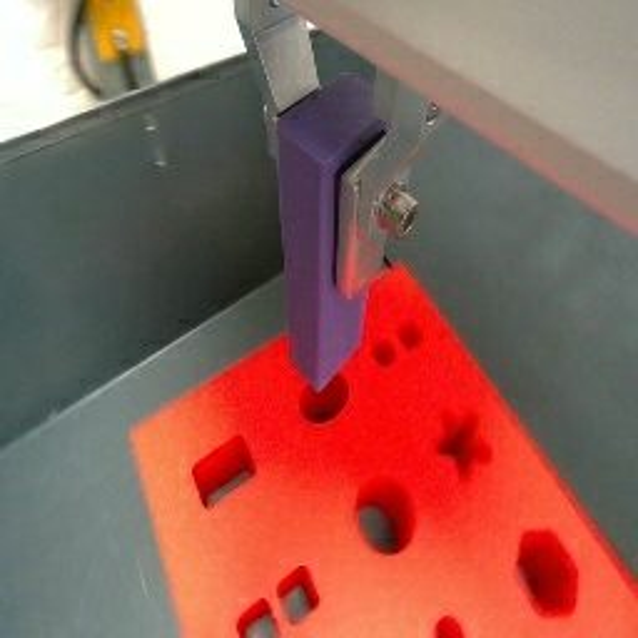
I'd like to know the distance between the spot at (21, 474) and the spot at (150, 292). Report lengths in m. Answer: Somewhere around 0.14 meters.
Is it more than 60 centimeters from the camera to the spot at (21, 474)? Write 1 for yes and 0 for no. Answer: 0
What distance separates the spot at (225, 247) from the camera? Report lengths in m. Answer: About 0.34 meters.
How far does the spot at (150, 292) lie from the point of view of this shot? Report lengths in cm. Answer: It's about 31 centimeters away.
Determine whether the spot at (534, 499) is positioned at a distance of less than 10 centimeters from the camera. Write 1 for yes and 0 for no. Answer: 0
